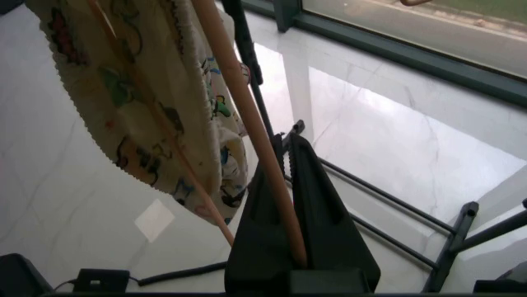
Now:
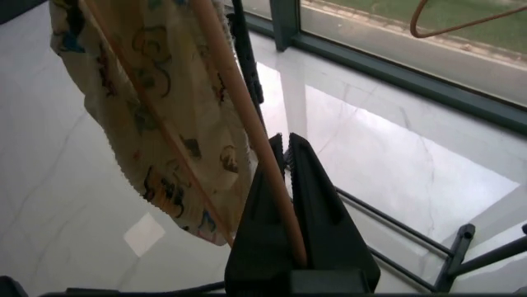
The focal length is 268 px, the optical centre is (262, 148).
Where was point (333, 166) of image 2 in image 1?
[336, 147]
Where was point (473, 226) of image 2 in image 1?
[476, 204]
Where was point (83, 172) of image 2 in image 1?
[90, 158]
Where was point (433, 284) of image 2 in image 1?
[435, 261]
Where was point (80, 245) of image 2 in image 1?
[91, 229]
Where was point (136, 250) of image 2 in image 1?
[146, 234]
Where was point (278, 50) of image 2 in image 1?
[280, 31]
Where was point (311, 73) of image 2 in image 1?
[314, 54]
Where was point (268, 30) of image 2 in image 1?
[268, 11]
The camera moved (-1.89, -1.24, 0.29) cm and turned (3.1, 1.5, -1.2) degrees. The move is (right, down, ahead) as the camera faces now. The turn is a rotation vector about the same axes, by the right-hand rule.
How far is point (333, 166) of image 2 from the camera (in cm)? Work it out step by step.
Same point in image 1: (336, 147)
Lens distortion: small
With the camera's turn undone = (336, 147) rotated by (-3.1, -1.5, 1.2) degrees = (328, 163)
Parallax in x = 328 - 333 = -5 px, too small to triangulate
Depth ≈ 116.9 cm
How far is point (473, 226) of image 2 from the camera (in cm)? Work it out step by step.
Same point in image 1: (476, 204)
Lens distortion: small
With the camera's turn undone = (476, 204) rotated by (-3.1, -1.5, 1.2) degrees = (466, 222)
Parallax in x = 466 - 473 = -7 px, too small to triangulate
Depth ≈ 94.8 cm
